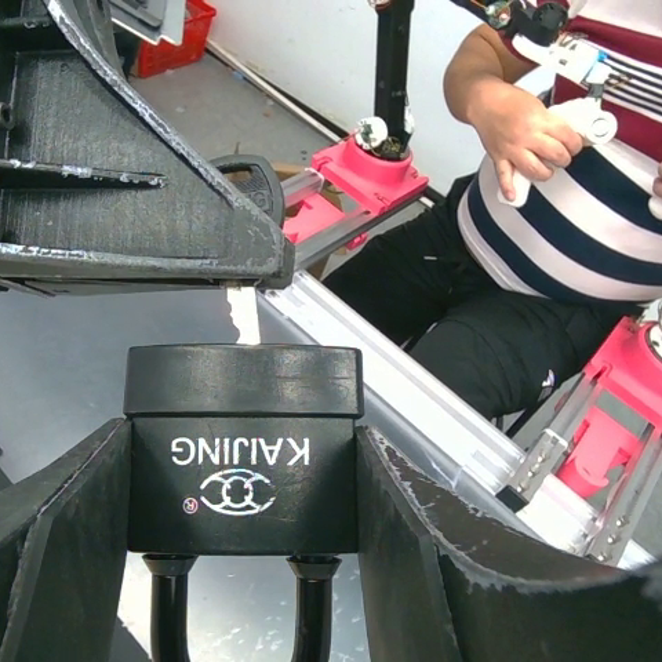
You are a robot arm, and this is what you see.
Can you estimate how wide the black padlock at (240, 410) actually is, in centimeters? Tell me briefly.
The real width of the black padlock at (240, 410) is roughly 4.9 centimeters.
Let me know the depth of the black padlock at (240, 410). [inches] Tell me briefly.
The estimated depth of the black padlock at (240, 410) from the camera is 5.1 inches.
